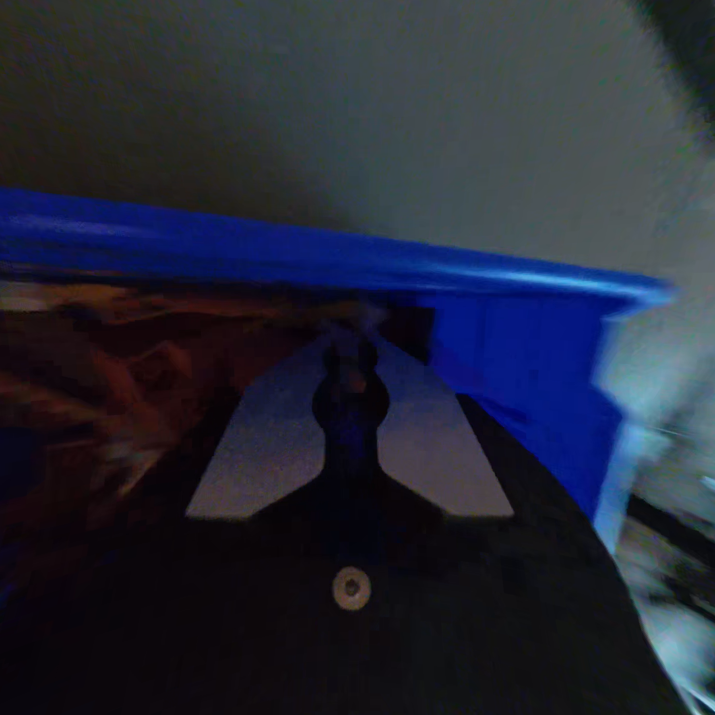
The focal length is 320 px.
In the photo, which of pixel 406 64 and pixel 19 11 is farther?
pixel 406 64

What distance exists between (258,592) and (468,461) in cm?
4.9

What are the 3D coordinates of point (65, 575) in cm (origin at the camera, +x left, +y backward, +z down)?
(13.1, -14.1, 9.8)

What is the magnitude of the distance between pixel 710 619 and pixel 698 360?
2.03m

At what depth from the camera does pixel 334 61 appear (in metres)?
0.14

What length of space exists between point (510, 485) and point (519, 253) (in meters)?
0.15

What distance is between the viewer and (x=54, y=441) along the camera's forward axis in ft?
0.42

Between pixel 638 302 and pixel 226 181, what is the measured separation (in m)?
0.15

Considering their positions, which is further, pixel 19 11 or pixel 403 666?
pixel 19 11

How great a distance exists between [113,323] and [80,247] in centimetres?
9.1

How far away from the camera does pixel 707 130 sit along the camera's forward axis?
203mm

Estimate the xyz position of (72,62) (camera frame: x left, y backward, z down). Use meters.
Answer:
(0.097, -0.112, -0.100)

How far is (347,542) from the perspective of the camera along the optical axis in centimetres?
11.2

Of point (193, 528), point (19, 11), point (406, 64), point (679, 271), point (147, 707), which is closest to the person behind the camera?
point (147, 707)

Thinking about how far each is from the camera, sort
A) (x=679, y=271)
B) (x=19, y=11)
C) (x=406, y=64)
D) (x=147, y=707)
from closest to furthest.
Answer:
(x=147, y=707) → (x=19, y=11) → (x=406, y=64) → (x=679, y=271)

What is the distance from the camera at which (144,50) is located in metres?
0.12

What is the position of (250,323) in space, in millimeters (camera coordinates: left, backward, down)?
(45, -134, -13)

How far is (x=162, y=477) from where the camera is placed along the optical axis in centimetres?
6.9

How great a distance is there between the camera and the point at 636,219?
0.665 feet

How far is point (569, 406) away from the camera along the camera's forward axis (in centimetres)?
9.7

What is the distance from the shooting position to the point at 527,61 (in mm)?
160

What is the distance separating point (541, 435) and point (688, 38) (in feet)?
0.81

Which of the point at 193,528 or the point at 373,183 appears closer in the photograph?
the point at 193,528
